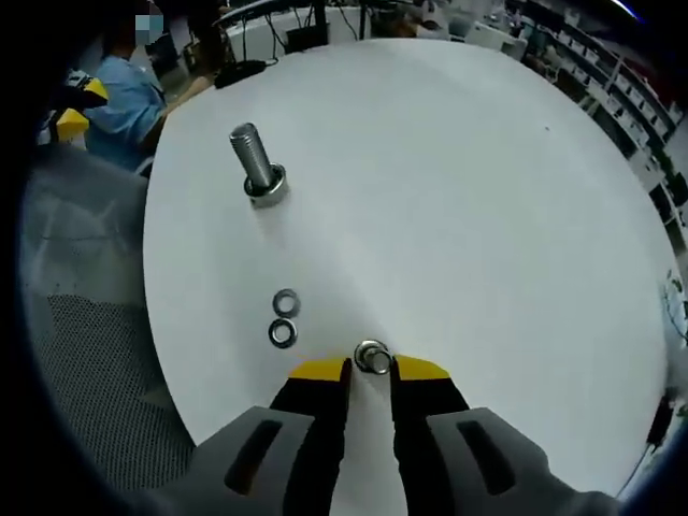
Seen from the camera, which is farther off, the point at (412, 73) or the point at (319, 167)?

the point at (412, 73)

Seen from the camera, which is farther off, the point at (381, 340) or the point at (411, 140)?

the point at (411, 140)

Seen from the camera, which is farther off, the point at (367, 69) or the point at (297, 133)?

the point at (367, 69)

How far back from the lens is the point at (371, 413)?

11.3 cm

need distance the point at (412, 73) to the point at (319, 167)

27.5 cm

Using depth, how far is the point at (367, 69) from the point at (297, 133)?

21.5 cm

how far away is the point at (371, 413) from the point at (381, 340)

4.8 cm

